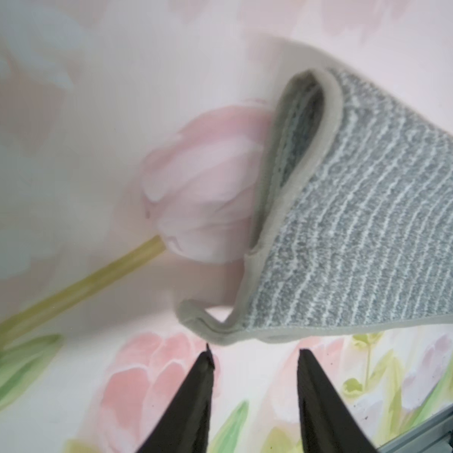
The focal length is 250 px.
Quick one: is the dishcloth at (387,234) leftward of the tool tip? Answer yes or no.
no
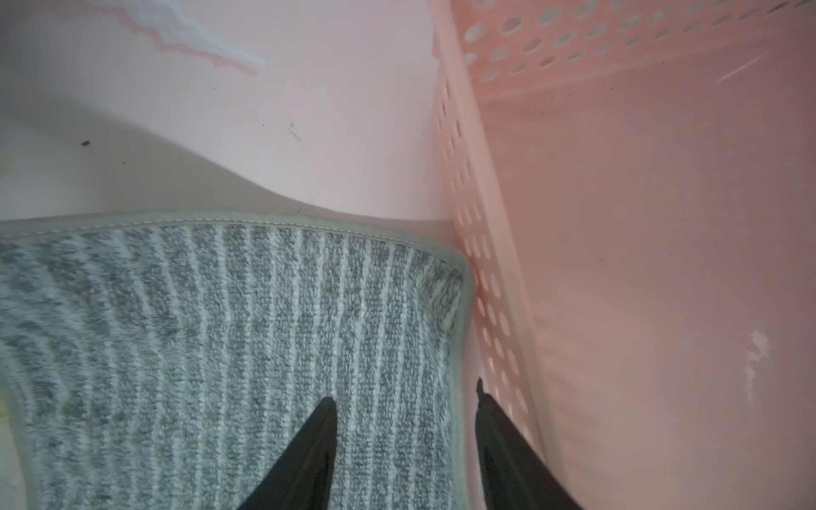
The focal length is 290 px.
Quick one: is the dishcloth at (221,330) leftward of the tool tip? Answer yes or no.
yes
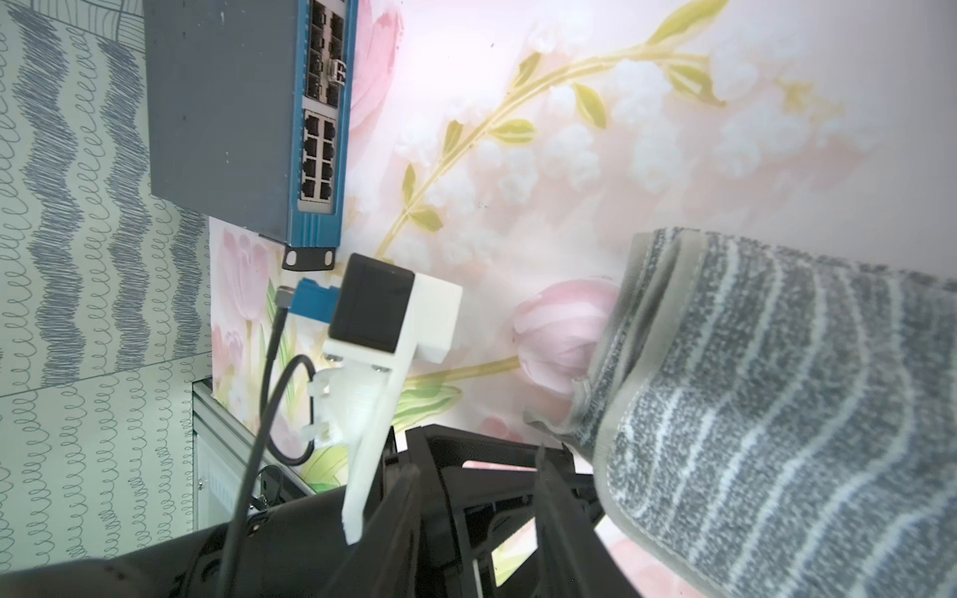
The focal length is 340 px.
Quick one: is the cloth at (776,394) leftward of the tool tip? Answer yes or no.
no
